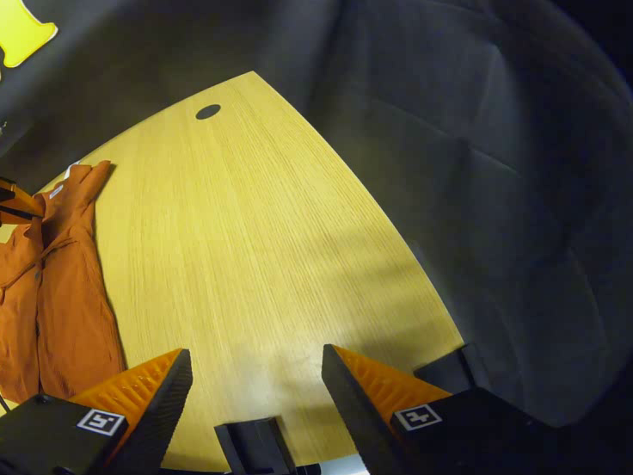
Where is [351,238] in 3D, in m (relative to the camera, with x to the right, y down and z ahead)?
(0.035, 0.002, 0.275)

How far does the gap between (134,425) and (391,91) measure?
28.58 inches

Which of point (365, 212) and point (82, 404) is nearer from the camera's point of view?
point (82, 404)

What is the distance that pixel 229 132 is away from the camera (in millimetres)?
417

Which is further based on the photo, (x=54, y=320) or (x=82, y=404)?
(x=54, y=320)

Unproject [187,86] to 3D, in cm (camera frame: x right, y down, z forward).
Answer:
(-28.4, -41.0, 51.0)

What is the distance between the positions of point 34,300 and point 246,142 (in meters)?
0.483

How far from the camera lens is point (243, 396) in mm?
205

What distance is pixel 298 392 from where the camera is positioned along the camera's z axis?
20.4 cm

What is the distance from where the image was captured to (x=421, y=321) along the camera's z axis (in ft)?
0.725

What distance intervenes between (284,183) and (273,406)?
0.275 m

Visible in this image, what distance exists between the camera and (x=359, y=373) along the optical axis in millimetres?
115

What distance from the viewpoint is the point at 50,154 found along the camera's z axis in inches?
16.93

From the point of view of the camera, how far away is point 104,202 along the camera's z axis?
386 millimetres

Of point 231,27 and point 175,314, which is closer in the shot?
point 175,314

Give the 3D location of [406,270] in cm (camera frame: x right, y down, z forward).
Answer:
(8.5, 3.4, 24.7)

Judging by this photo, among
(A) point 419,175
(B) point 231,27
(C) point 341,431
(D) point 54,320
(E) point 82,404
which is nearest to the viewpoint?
(E) point 82,404

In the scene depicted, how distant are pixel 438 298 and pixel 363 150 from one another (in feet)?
2.151

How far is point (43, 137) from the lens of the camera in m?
0.373

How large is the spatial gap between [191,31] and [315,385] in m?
0.691

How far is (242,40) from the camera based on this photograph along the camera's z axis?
452 mm

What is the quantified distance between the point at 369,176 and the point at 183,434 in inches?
32.18

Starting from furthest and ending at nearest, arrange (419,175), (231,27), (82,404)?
(419,175) → (231,27) → (82,404)
